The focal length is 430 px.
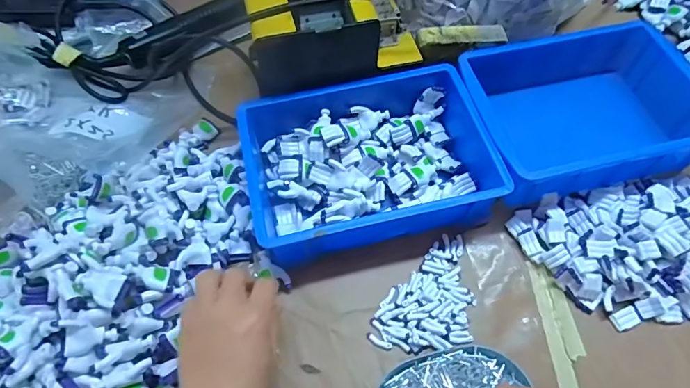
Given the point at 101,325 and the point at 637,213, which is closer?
the point at 101,325

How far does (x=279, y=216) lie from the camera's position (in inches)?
18.14

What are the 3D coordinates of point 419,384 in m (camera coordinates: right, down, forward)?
(0.064, 0.164, 0.368)

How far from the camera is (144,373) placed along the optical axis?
1.152 feet

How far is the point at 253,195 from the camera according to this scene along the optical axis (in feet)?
1.336

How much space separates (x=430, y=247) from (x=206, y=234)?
22.9 cm

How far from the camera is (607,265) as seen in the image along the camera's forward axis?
408mm

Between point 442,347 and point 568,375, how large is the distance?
117mm

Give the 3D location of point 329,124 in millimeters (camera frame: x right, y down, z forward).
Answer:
(-17, -77, 478)

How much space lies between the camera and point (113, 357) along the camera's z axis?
347 millimetres

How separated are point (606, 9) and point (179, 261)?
0.697m

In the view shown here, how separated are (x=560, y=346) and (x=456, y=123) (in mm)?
256

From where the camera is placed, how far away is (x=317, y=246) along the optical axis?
1.479 ft

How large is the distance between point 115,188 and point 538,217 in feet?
1.474

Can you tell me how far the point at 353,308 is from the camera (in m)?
0.424

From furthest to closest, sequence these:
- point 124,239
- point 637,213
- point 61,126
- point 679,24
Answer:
point 679,24
point 61,126
point 637,213
point 124,239

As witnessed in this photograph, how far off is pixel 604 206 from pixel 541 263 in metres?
0.098

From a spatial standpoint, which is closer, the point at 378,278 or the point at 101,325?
the point at 101,325

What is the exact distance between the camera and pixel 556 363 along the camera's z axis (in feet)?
1.308

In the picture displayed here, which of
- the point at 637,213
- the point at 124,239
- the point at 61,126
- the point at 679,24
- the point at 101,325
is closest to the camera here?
the point at 101,325

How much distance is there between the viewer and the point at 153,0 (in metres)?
0.615

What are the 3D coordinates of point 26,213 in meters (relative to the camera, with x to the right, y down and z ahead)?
(-0.357, 0.022, 0.478)

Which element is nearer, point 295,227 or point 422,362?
point 422,362
